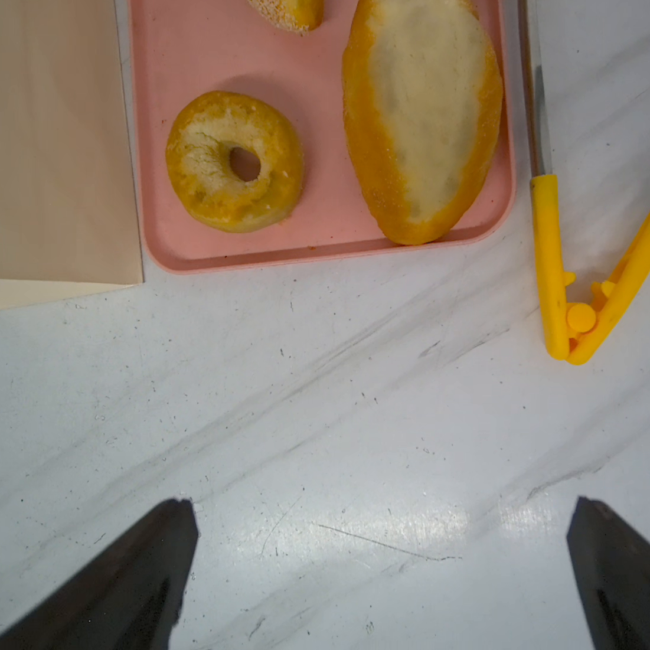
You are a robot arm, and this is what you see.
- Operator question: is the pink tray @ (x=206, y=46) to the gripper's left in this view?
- Yes
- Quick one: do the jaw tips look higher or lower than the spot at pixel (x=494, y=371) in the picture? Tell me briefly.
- In the picture, the jaw tips appear lower than the spot at pixel (x=494, y=371).
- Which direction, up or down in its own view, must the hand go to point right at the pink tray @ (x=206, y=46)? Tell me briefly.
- Up from the camera's view.
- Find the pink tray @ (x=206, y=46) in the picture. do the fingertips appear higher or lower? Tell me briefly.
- The fingertips are lower in the picture.
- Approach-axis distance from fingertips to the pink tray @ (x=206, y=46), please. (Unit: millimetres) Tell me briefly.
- Looks like 283 mm.
